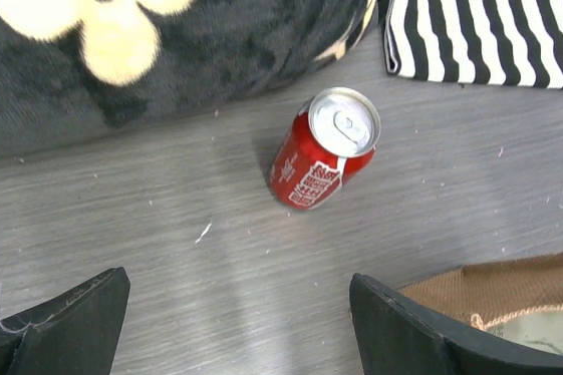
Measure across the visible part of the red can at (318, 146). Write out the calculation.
Actual size ≈ 5.9 cm
Edge pixels: (289, 132), (362, 168)
Apparent size = √((362 - 289)² + (168 - 132)²) = 81 px
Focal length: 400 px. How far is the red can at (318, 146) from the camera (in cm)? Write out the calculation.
Depth = focal length · actual size / apparent size = 400 · 5.9 / 81 = 29.1 cm
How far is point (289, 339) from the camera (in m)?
0.349
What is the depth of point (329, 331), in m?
0.356
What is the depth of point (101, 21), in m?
0.203
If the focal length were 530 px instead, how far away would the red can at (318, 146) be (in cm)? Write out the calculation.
Depth = focal length · actual size / apparent size = 530 · 5.9 / 81 = 38.6 cm
